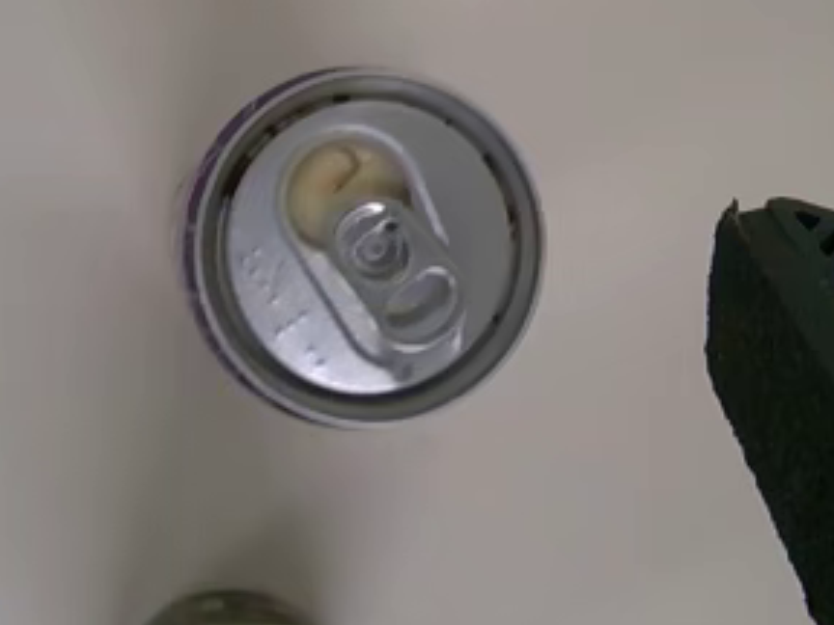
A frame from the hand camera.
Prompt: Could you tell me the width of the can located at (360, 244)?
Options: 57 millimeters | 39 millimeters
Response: 57 millimeters

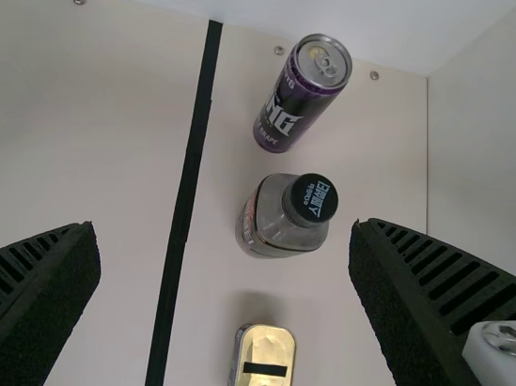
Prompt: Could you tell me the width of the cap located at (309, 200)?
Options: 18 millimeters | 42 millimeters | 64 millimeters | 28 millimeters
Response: 42 millimeters

